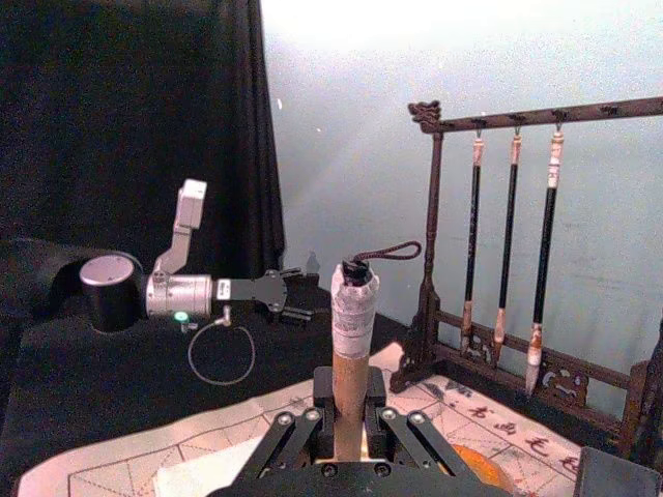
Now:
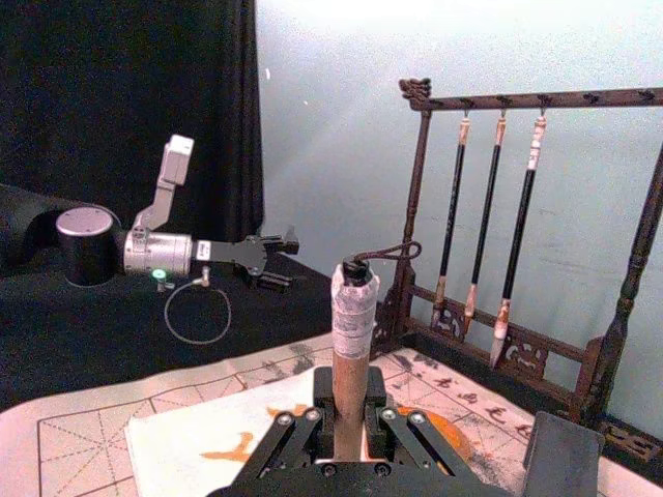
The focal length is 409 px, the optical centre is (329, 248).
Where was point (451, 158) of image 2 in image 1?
[467, 180]
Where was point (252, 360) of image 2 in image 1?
[279, 398]
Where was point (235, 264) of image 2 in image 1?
[256, 301]
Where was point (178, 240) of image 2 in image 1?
[198, 281]
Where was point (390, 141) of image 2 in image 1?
[404, 164]
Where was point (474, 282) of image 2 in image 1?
[502, 306]
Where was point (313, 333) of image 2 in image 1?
hidden
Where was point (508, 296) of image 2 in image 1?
[539, 319]
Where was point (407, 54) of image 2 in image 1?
[415, 78]
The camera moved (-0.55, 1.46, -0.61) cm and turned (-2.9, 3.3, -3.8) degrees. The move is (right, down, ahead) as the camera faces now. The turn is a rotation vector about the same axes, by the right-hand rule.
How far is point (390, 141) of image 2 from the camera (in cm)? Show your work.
Match in image 1: (404, 164)
Lens distortion: small
Without the rotation = (404, 164) rotated by (2.9, -3.3, 3.8) degrees = (387, 147)
Shift in y = 147 - 141 = 6 px, too small to triangulate
Depth ≈ 73.0 cm
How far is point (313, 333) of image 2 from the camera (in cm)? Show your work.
Match in image 1: hidden, so can't triangulate
Depth ≈ 63.3 cm
